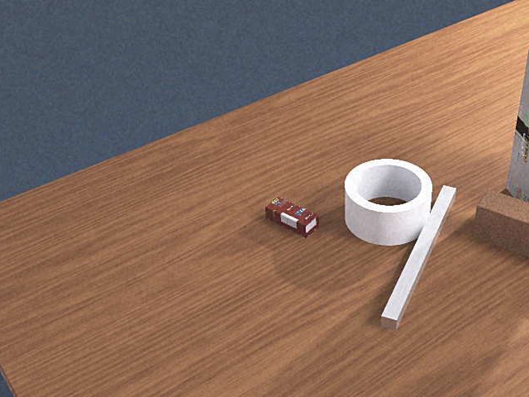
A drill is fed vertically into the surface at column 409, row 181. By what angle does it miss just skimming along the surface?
Approximately 0°
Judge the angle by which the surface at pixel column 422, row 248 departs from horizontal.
Approximately 1°
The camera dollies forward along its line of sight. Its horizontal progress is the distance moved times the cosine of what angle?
Approximately 38°
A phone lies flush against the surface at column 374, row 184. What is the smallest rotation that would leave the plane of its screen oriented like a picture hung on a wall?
Approximately 0°
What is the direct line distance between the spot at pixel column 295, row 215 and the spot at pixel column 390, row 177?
Approximately 124 mm
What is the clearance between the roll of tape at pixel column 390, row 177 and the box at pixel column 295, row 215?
Approximately 32 mm
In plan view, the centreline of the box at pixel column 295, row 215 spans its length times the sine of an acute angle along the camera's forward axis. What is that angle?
Approximately 40°
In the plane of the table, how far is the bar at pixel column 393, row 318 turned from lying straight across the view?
Approximately 64°
